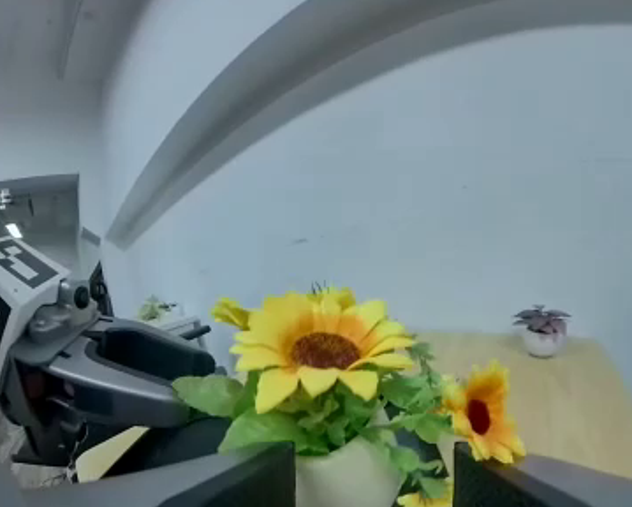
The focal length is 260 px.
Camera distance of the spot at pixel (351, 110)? Approximately 24.9 inches
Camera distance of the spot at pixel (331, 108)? Approximately 26.3 inches
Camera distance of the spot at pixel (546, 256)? Approximately 14.6 inches
